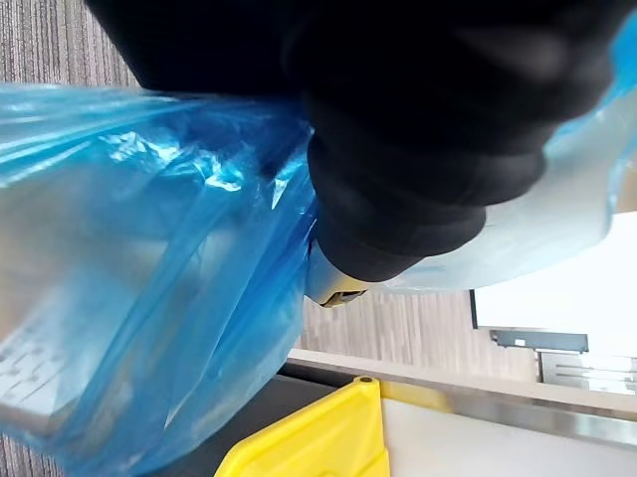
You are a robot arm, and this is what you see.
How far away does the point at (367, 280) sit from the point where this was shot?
91 mm.
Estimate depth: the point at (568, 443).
344 mm.
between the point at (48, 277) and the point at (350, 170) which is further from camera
The point at (48, 277).
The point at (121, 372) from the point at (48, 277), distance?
40 mm.
